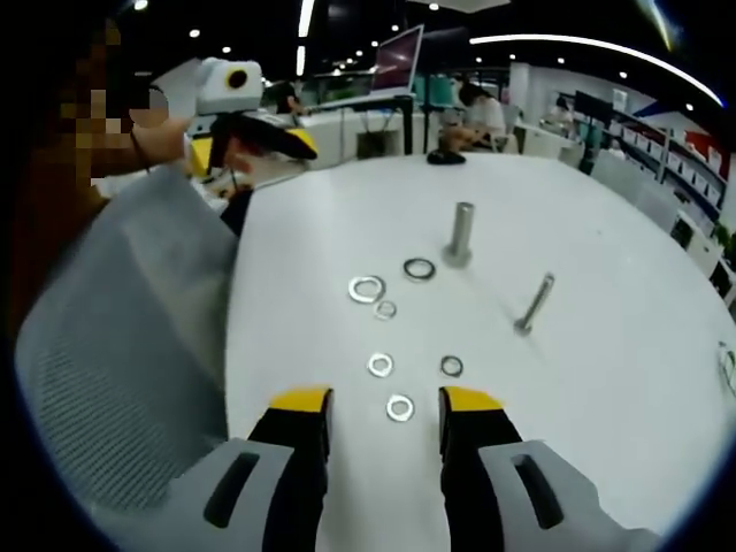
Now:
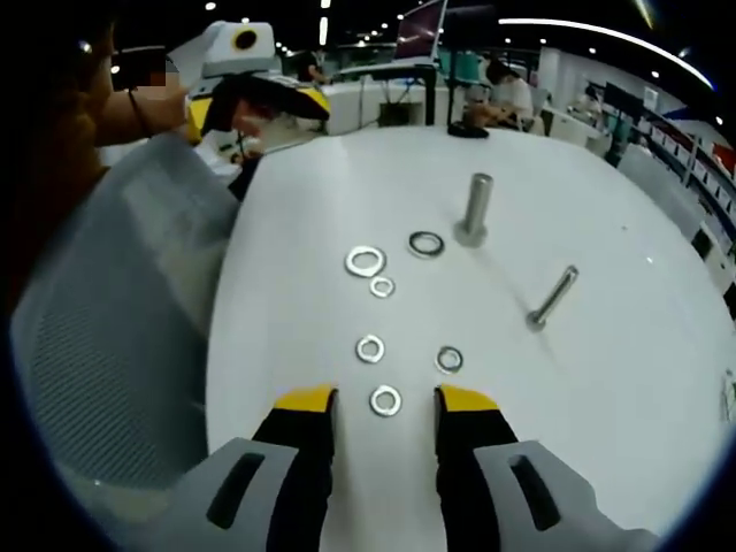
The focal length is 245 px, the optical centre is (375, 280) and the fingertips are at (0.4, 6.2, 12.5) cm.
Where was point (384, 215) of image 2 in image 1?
[376, 243]
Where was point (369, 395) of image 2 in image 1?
[384, 404]
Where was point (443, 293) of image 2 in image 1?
[438, 311]
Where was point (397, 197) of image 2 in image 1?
[387, 227]
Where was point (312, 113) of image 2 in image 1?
[301, 153]
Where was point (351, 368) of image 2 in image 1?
[364, 383]
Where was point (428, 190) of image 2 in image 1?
[415, 219]
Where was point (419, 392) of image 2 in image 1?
[428, 399]
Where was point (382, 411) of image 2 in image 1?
[397, 418]
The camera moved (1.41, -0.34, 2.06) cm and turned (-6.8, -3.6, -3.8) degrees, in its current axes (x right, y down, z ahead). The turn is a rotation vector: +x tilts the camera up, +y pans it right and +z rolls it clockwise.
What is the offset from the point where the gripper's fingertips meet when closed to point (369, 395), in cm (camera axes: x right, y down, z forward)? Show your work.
Same point in image 1: (384, 404)
Lens distortion: too large to triangulate
Depth by eye ≈ 13.3 cm
Right of the camera ≈ -0.4 cm
Down from the camera ≈ 6.7 cm
From the fingertips = (right, down, depth) - fingertips = (-0.4, 6.7, 13.3) - (0.4, 6.2, 12.5) = (-0.8, 0.5, 0.8) cm
If I closed now, would that point be between the fingertips? maybe
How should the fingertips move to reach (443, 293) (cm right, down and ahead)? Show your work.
Same point in image 1: (438, 311)
Lens distortion: small
Without the rotation = (438, 311) rotated by (6.8, 3.6, 3.8) degrees = (453, 287)
Shift in x = 453 - 443 = 10 px
Pixels from centre = 453 - 375 = 78 px
Depth = (focal length · move right - pixels from centre · move ahead) / shift = (245 · 1.41 - 78 · 2.06) / 10 = (345.45 - 160.68) / 10 = 184.77 / 10 = 18.5 cm
Right of the camera = (x - centre x) · depth / focal length = (443 - 375) · 18.5 / 245 = 5.1 cm
Down from the camera = (y - centre y) · depth / focal length = (293 - 280) · 18.5 / 245 = 1.0 cm
From the fingertips = (right, down, depth) - fingertips = (5.1, 1.0, 18.5) - (0.4, 6.2, 12.5) = (4.7, -5.2, 6.0) cm
If I closed now, would that point be between the fingertips? no
